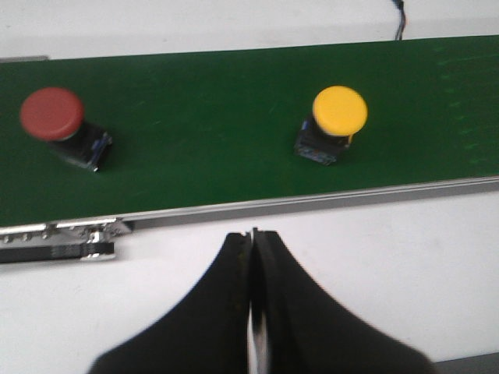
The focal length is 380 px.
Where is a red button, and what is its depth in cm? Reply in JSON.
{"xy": [52, 109], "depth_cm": 24.6}
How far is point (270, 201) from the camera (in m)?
0.323
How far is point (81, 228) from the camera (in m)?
0.311
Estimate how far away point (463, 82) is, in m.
0.372
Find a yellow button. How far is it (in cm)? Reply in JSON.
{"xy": [340, 109], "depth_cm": 26.2}
